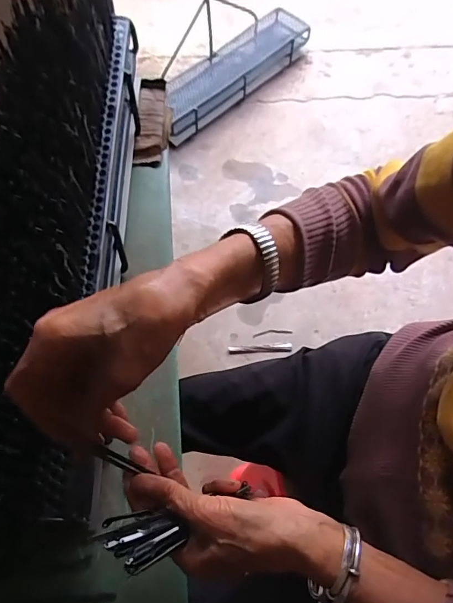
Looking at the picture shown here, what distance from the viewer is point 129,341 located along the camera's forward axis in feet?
0.838

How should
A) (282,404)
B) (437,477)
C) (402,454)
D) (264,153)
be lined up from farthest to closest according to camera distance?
1. (264,153)
2. (282,404)
3. (402,454)
4. (437,477)

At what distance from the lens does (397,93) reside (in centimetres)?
180.1

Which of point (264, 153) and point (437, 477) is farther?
point (264, 153)

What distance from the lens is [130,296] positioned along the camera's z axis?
10.46 inches

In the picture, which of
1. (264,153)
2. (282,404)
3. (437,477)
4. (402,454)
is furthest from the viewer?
(264,153)

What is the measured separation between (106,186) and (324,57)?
160.3 centimetres

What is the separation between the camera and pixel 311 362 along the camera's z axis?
0.530 metres

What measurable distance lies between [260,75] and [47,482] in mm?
1667

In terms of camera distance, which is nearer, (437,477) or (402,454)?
(437,477)

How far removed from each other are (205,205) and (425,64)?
3.306ft

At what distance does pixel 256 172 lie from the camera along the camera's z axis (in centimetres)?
154.7

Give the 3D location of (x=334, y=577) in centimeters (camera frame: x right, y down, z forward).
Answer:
(7.0, 17.8, 23.7)

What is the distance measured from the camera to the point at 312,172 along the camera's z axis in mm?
1576

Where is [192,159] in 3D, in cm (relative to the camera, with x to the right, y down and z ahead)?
(-11.4, -39.5, 156.0)

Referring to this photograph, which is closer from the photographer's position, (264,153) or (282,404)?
(282,404)

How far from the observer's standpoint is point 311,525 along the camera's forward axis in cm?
25.7

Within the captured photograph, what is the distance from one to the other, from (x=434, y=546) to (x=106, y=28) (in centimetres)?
66.4

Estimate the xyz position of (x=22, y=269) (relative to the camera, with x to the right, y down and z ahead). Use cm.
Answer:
(-17.7, -1.8, 38.6)

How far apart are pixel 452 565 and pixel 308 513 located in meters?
0.138

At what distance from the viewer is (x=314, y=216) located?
0.365m

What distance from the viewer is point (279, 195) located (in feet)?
4.977
